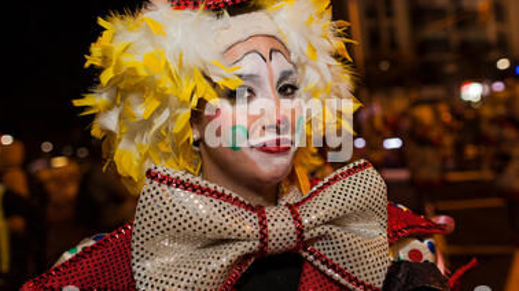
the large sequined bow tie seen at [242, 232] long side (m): 0.304
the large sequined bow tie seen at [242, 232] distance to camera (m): 0.806
